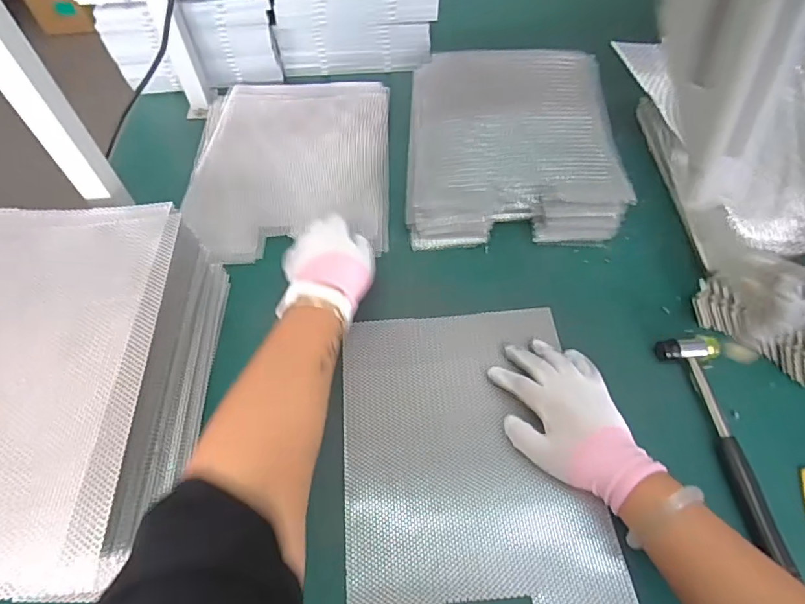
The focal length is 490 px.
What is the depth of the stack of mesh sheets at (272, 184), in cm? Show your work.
Edge pixels: (181, 202), (388, 201)
Real size ~ 30.1 cm
Apparent size = sqrt((388 - 181)**2 + (202 - 201)**2) = 207 px
Distance = focal length * real size / apparent size = 490 * 30.1 / 207 = 71.3 cm
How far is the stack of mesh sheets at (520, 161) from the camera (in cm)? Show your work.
Edge pixels: (405, 194), (635, 194)
Real size ~ 32.9 cm
Apparent size = 635 - 405 = 230 px
Distance = focal length * real size / apparent size = 490 * 32.9 / 230 = 70.1 cm
